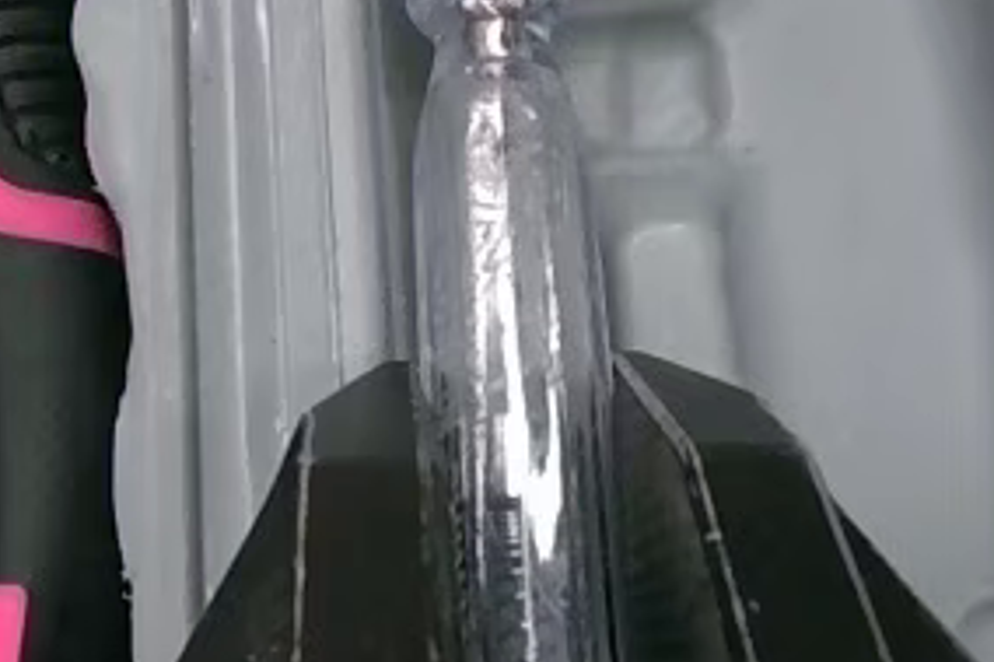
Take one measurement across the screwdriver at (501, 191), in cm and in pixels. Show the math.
Physical size ≈ 1.3 cm
Edge pixels: (416, 196), (587, 186)
Size in pixels = √((587 - 416)² + (196 - 186)²) = 171 px
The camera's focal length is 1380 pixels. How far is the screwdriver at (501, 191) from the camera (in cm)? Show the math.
Distance from the camera = focal length × physical size / size in pixels = 1380 × 1.3 / 171 = 10.5 cm
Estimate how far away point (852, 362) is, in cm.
11.2
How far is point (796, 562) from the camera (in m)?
0.07
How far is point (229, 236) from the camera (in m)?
0.11
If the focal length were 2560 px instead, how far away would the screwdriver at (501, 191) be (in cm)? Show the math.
Distance from the camera = focal length × physical size / size in pixels = 2560 × 1.3 / 171 = 19.5 cm
